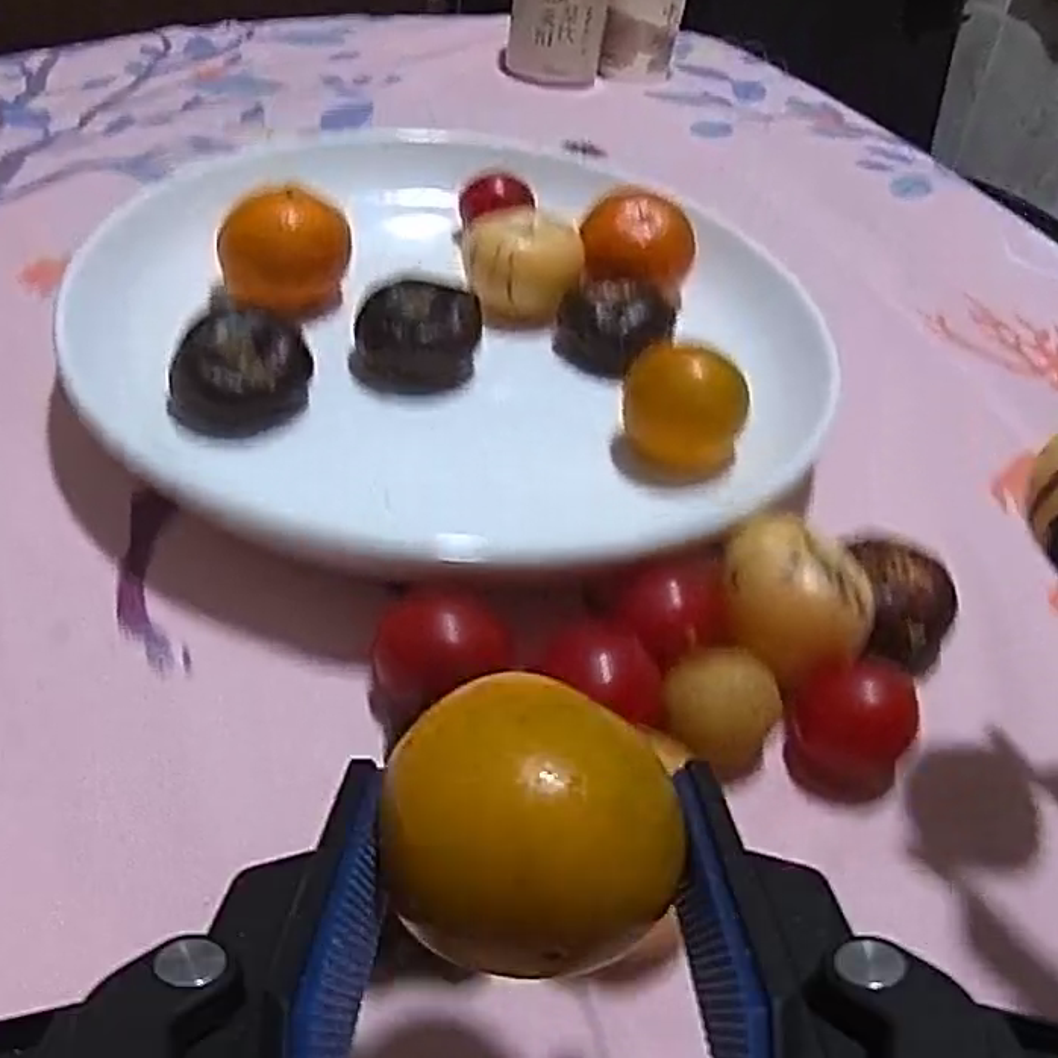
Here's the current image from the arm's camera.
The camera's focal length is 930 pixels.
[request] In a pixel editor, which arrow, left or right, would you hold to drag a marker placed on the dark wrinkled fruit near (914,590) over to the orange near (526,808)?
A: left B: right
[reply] A: left
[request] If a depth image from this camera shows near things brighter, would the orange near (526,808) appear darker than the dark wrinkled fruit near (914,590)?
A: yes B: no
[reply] B: no
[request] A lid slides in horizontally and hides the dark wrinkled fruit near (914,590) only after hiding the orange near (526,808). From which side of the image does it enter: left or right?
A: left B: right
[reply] A: left
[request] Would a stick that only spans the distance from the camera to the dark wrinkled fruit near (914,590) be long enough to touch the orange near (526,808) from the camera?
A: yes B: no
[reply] A: yes
